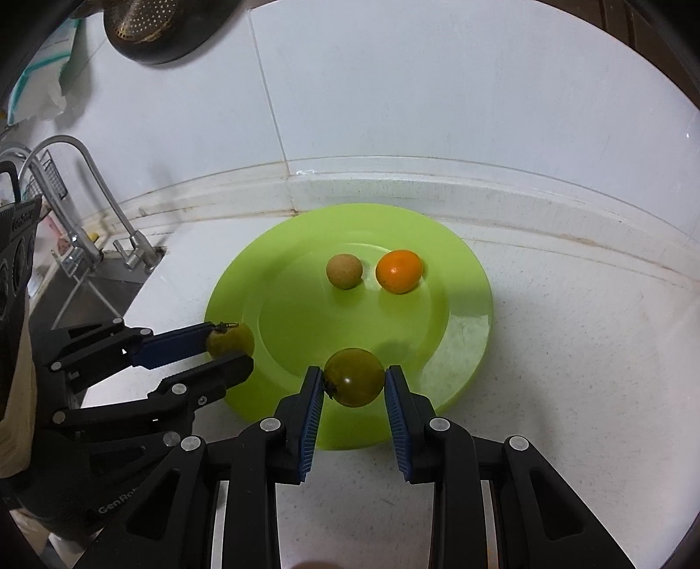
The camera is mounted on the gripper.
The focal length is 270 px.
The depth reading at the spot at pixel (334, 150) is 9.6 inches.
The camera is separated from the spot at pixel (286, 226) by 9.9 inches.
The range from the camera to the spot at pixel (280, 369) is 6.9 inches.
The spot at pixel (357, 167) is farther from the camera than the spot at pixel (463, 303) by 2.9 inches.
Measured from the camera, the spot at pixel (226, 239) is 11.5 inches away.
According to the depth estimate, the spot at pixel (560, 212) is 8.2 inches from the camera.
